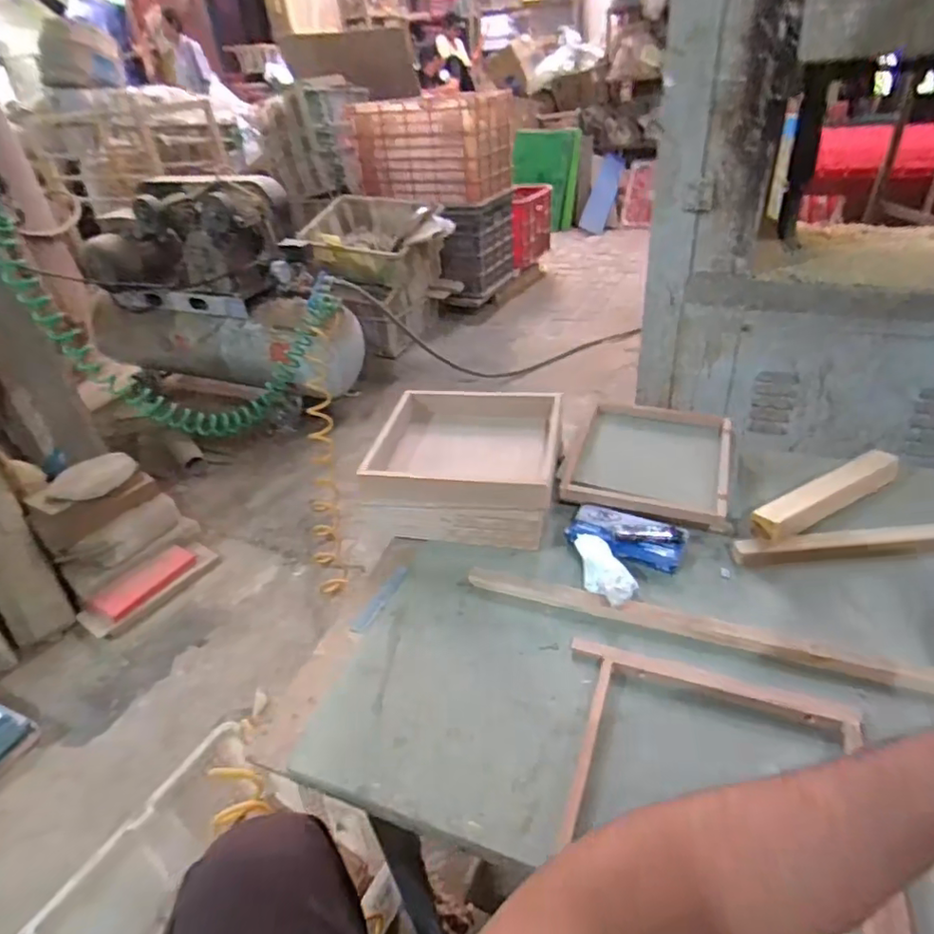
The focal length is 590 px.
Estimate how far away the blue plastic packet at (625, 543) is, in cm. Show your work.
Opposite edges: (571, 519), (683, 552)
Physical span ≈ 13.5 cm
Span in the image = √((683 - 571)² + (552 - 519)²) = 117 px
Distance from the camera = focal length · physical span / span in the image = 590 · 13.5 / 117 = 68.1 cm
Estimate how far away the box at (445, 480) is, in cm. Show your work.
Opposite edges: (357, 469), (557, 469)
Physical span ≈ 26.3 cm
Span in the image = 557 - 357 = 200 px
Distance from the camera = focal length · physical span / span in the image = 590 · 26.3 / 200 = 77.6 cm
